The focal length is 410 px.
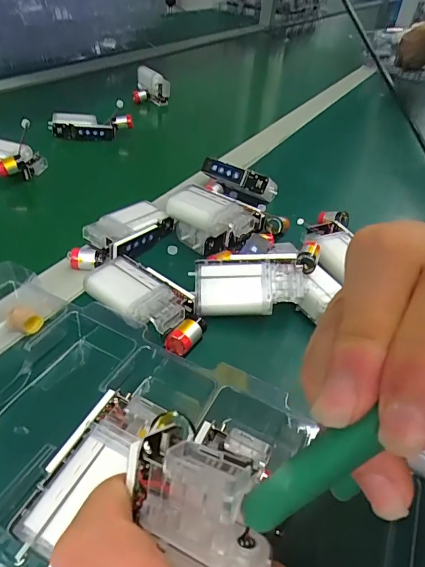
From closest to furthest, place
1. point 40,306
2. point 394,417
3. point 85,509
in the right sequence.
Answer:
1. point 394,417
2. point 85,509
3. point 40,306

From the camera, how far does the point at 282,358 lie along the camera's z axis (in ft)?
0.941

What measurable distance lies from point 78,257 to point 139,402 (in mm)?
159

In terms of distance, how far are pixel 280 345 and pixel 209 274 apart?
0.239ft

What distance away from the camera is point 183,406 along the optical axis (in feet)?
0.821

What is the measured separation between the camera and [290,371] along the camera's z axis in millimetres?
277

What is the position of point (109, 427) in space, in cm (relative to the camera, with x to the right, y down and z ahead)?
(-5.2, 7.3, 20.8)

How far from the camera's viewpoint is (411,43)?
0.651 meters

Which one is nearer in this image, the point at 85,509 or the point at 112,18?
the point at 85,509

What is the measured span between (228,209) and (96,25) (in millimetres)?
1039

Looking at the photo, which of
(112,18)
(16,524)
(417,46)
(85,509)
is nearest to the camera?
(85,509)

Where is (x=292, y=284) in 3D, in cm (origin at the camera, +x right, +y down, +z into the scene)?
(5.8, 0.1, 29.8)

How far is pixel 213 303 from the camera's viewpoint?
11.71 inches

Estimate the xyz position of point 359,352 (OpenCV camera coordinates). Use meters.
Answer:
(0.038, 0.018, 0.107)

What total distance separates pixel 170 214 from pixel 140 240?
0.039 meters

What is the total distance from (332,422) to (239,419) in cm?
14.9

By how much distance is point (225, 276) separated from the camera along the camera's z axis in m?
0.302

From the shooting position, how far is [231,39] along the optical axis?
67.76 inches

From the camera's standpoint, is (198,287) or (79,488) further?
(198,287)

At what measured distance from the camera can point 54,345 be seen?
0.283 m

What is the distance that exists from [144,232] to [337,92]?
1.760ft

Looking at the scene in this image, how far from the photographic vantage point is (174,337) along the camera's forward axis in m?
0.274
